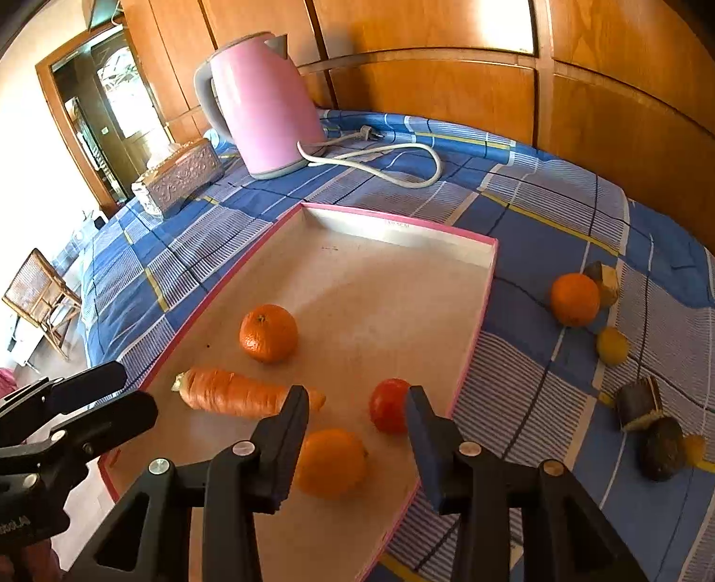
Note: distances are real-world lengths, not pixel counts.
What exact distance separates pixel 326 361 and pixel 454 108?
16.16 inches

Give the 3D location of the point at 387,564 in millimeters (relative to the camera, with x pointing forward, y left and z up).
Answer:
(98, -16, -137)

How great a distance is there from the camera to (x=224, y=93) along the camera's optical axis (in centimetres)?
33.4

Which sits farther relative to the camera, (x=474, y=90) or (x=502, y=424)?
(x=474, y=90)

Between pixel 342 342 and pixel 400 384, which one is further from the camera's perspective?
pixel 342 342

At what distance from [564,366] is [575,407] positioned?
3.0 centimetres

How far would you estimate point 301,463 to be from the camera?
0.119m

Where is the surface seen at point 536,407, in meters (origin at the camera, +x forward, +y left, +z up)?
(0.142, -0.109, -0.068)

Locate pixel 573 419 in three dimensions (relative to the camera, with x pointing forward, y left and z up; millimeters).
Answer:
(131, -135, -76)

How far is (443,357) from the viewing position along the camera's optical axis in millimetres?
174

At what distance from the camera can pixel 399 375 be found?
0.172 metres

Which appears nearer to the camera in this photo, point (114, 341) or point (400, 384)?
point (400, 384)

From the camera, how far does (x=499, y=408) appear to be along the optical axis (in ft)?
0.484

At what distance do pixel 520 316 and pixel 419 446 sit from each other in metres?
0.145

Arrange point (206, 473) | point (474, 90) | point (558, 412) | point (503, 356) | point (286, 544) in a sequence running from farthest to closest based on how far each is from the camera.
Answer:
point (474, 90) > point (503, 356) > point (558, 412) > point (286, 544) > point (206, 473)

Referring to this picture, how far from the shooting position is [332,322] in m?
0.208

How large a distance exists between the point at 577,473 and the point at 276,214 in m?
0.375

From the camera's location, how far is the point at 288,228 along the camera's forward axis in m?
0.270

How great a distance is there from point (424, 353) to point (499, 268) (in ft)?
0.339

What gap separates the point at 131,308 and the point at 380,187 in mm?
342

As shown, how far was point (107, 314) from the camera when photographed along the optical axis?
297mm

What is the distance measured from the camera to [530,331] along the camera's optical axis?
17.8cm

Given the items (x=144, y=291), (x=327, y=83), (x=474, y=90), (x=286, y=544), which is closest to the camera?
(x=286, y=544)
